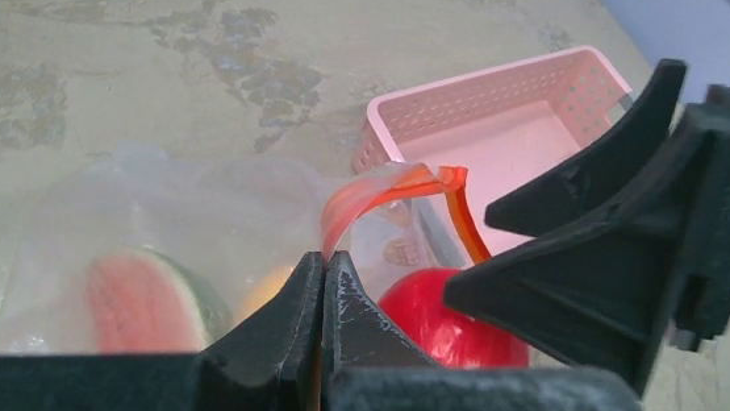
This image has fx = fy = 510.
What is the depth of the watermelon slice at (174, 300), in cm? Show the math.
True size ≈ 8.6 cm
Edges: (88, 302), (221, 299)
Size in pixels = √((221 − 88)² + (302 − 299)²) = 133 px
Depth = focal length × true size / size in pixels = 510 × 8.6 / 133 = 33.0 cm
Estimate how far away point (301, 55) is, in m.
0.51
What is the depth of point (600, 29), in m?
0.71
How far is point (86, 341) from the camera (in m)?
0.33
